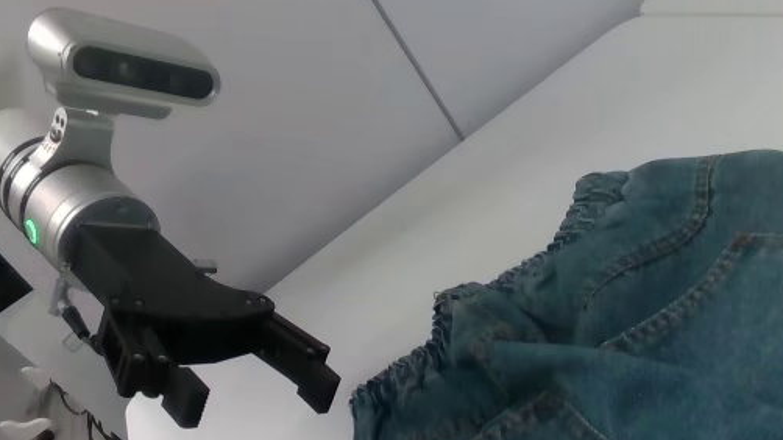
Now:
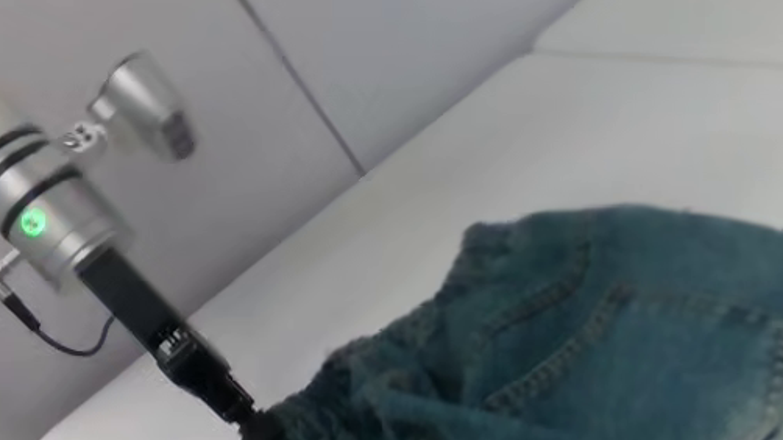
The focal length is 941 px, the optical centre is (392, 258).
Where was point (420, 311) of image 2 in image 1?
[530, 260]
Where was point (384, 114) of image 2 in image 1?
[486, 80]
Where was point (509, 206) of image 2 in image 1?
[619, 165]
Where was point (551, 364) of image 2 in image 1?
[670, 310]
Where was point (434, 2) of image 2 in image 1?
out of view
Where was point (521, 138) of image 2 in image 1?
[631, 100]
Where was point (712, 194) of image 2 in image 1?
out of view
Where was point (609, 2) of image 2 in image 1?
out of view
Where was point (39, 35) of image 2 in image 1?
out of view
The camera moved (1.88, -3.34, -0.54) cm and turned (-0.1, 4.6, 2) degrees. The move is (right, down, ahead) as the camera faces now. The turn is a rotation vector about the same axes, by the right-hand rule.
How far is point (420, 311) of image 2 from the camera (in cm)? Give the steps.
In image 1: (530, 260)
Lens distortion: small
Without the rotation = (530, 260) rotated by (0.1, -4.6, -2) degrees = (454, 255)
Disparity in y = 255 - 311 = -56 px
Pixels from centre = 255 - 258 = -3 px
Depth = (focal length × move down - pixels from centre × move ahead) / disparity = (941 × (-3.34) - (-3) × (-0.54)) / (-56) = (-3142.94 - 1.62) / (-56) = -3144.56 / (-56) = 56.2 cm
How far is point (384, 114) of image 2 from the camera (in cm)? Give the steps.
In image 1: (486, 80)
Lens distortion: small
Without the rotation = (486, 80) rotated by (0.1, -4.6, -2) degrees = (404, 77)
Disparity in y = 77 - 114 = -37 px
Pixels from centre = 77 - 258 = -181 px
Depth = (focal length × move down - pixels from centre × move ahead) / disparity = (941 × (-3.34) - (-181) × (-0.54)) / (-37) = (-3142.94 - 97.74) / (-37) = -3240.68 / (-37) = 87.6 cm
